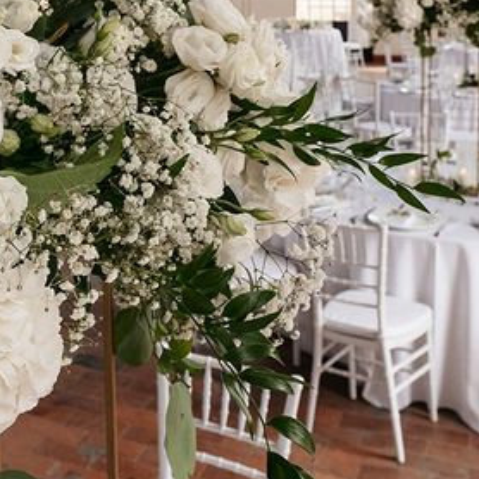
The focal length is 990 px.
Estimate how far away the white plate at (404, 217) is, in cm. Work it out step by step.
Edge pixels: (365, 218), (434, 218)
Physical span: about 29.7 cm
Apparent span = 434 - 365 = 69 px
Depth = focal length * physical span / apparent span = 990 * 29.7 / 69 = 426.1 cm
